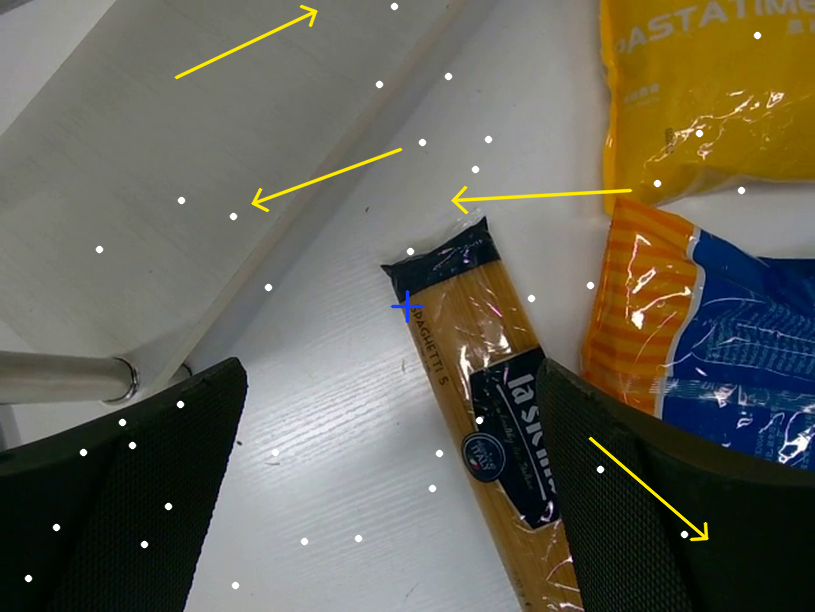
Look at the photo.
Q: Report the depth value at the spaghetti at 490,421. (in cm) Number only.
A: 32.3
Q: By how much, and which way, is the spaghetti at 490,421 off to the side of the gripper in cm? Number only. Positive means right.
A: +5.9
